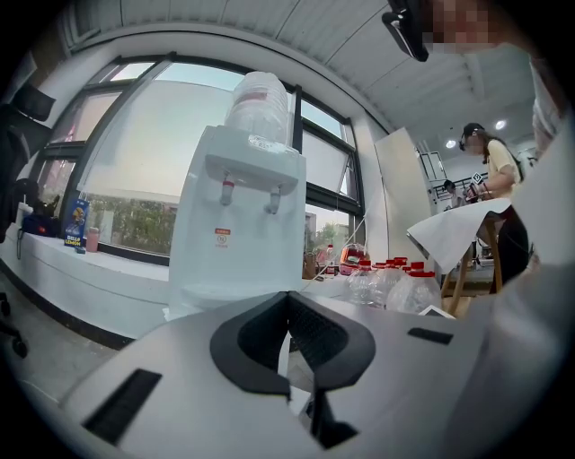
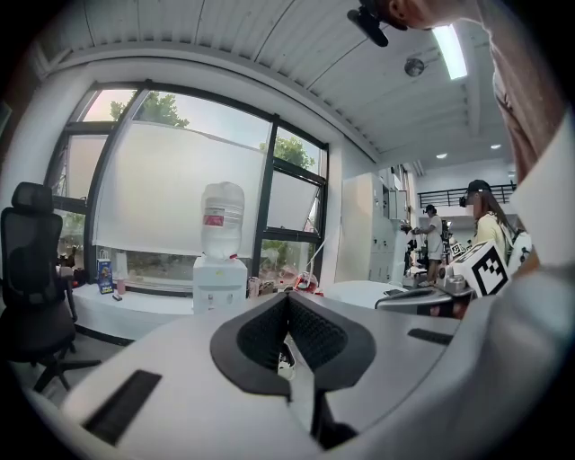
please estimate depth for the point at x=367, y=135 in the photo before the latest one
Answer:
The depth is 139.9 cm.
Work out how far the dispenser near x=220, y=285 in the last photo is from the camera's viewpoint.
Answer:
Estimated at 65.8 cm.
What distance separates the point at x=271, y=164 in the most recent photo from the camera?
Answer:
It's 142.1 cm away.
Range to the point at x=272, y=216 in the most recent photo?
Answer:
Around 153.4 cm.
